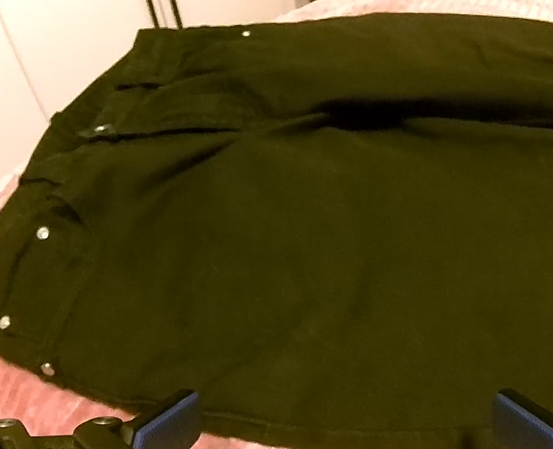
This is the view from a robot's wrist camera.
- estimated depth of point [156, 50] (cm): 47.4
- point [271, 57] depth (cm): 39.5
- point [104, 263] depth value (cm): 26.4
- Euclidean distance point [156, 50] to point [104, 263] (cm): 30.4
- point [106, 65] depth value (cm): 114.5
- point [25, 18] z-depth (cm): 94.4
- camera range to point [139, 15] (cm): 112.2
